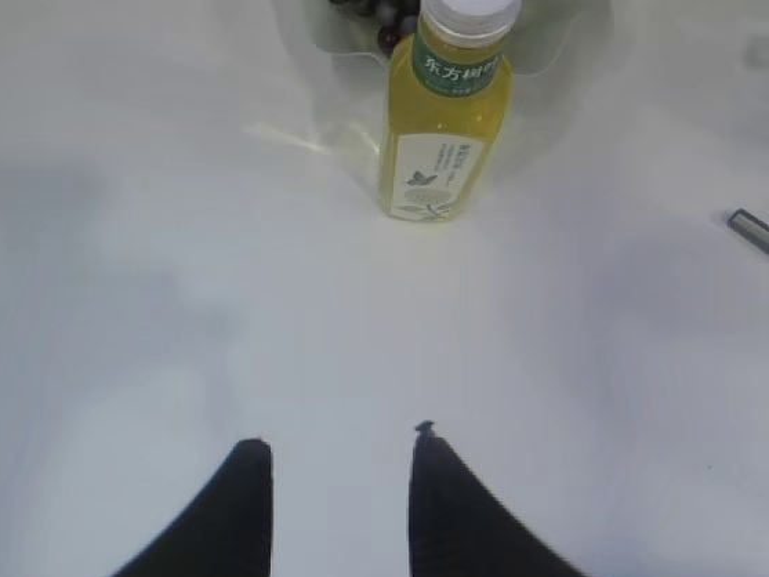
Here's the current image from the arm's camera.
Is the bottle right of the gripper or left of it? Right
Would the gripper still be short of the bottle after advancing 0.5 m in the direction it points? No
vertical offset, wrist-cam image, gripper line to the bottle 0.063 m up
